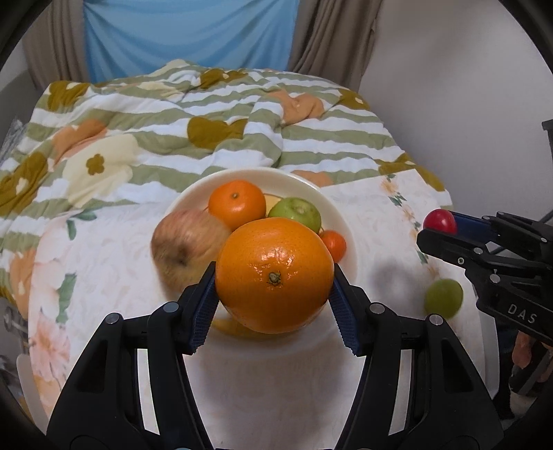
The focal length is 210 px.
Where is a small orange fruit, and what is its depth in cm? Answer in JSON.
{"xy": [334, 244], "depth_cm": 19.6}
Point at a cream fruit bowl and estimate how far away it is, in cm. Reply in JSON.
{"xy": [337, 216], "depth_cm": 22.3}
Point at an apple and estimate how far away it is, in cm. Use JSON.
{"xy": [183, 246], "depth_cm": 13.4}
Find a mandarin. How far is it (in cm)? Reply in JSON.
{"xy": [237, 204], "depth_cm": 19.1}
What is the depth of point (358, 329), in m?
0.07
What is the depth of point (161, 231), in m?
0.14
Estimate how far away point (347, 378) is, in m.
0.15
